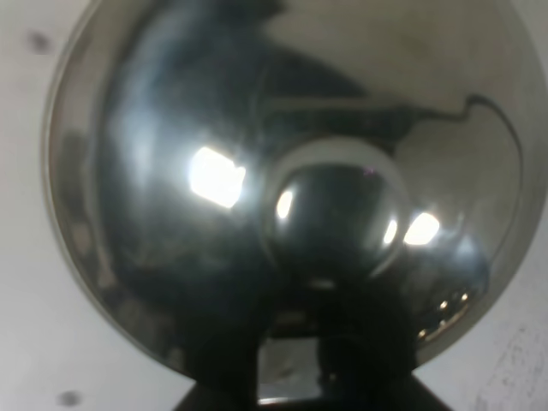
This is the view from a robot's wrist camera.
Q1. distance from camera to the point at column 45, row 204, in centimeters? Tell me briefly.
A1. The point at column 45, row 204 is at a depth of 24.3 centimeters.

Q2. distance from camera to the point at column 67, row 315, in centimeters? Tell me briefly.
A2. The point at column 67, row 315 is at a depth of 24.5 centimeters.

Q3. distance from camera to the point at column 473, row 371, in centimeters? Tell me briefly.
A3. The point at column 473, row 371 is at a depth of 26.7 centimeters.

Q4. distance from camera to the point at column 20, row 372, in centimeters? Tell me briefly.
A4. The point at column 20, row 372 is at a depth of 24.3 centimeters.

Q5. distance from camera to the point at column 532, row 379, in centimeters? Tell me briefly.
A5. The point at column 532, row 379 is at a depth of 27.3 centimeters.

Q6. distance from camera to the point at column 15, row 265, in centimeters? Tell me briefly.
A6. The point at column 15, row 265 is at a depth of 24.1 centimeters.

